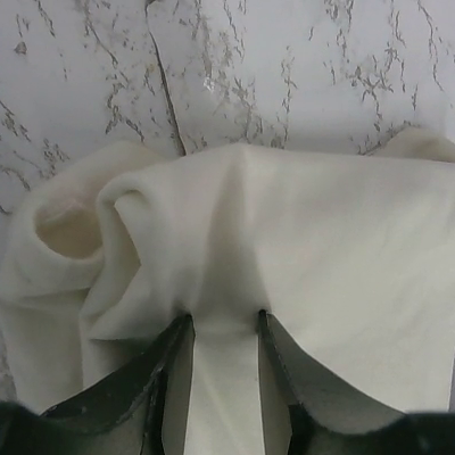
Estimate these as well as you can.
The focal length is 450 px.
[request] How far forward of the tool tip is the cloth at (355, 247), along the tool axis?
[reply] ~1.0 in
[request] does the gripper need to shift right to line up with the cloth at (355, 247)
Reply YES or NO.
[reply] YES
